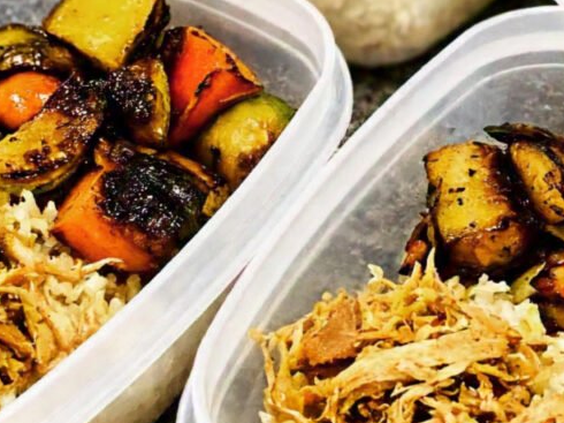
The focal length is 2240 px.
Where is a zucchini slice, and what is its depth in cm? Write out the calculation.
Pixel: (477, 209)
Endpoints: (451, 145), (504, 274)
Apparent span = sqrt((504 - 451)**2 + (274 - 145)**2) = 139 px
True span ~ 3.2 cm
Depth = focal length * true span / apparent span = 2240 * 3.2 / 139 = 51.6 cm
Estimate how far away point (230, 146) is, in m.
0.530
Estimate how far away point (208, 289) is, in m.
0.501
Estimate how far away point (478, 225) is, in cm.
50.8
